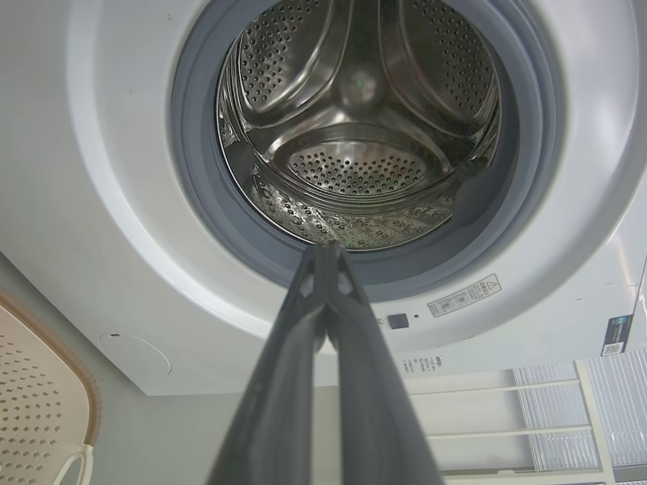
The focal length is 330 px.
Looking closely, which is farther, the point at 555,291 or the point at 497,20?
the point at 555,291

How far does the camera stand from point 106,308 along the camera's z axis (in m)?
0.445

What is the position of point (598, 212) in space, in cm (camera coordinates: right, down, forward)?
(25.0, -2.7, 29.0)

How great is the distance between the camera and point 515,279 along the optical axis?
1.153ft

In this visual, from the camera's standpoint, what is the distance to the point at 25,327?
1.084 feet

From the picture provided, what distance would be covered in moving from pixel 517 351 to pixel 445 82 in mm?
454

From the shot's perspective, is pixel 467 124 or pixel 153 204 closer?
pixel 153 204

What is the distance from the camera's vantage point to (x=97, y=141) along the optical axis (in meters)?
0.320

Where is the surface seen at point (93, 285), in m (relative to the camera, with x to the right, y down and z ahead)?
(-0.290, 0.054, 0.423)

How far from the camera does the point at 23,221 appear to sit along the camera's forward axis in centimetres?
37.7

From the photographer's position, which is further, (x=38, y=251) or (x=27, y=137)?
(x=38, y=251)

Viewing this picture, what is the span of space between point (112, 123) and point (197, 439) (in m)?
0.653

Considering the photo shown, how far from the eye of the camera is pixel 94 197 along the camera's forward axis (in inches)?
13.41

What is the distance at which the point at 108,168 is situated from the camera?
0.337 meters

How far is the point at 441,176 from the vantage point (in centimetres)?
69.7

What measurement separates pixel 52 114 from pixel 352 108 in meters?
0.479

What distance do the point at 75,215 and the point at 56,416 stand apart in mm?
231

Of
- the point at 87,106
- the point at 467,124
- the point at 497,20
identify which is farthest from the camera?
the point at 467,124

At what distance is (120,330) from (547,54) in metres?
0.572

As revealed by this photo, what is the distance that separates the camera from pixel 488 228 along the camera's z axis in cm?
32.1

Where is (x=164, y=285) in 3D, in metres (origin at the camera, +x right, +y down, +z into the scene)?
(-0.189, 0.051, 0.401)

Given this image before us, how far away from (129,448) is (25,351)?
12.12 inches

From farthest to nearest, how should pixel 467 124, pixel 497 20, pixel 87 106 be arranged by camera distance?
1. pixel 467 124
2. pixel 87 106
3. pixel 497 20
